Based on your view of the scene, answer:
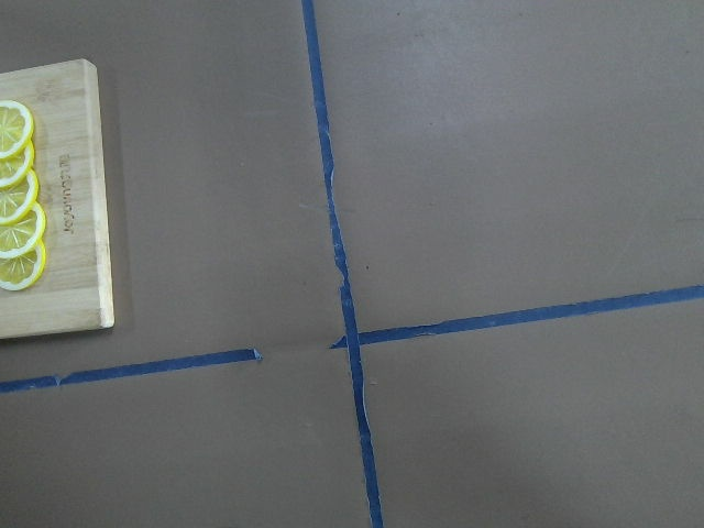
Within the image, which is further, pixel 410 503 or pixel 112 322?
pixel 112 322

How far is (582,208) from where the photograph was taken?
1.325ft

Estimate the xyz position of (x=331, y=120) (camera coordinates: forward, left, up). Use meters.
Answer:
(0.436, 0.019, 0.122)

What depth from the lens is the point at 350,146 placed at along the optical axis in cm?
43.2

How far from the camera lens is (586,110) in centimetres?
40.8

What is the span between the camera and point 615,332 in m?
0.395

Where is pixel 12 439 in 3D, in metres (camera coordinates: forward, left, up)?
(0.459, 0.309, -0.161)

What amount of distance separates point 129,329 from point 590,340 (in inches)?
15.23

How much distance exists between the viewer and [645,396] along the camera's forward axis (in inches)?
15.34

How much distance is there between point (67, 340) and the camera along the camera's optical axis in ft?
1.500

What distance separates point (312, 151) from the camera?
0.436m

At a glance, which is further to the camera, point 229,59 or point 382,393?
point 229,59

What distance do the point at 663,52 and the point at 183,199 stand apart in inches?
16.35

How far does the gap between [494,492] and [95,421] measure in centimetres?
34.5

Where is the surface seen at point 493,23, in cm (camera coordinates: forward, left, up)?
(42.2, -11.6, 19.8)

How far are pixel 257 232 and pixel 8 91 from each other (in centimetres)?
26.7

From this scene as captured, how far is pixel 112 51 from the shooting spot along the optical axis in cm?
46.8

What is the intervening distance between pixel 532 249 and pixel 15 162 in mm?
449

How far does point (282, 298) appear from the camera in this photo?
433 millimetres

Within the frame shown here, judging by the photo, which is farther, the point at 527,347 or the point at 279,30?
the point at 279,30

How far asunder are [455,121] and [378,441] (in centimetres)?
27.1
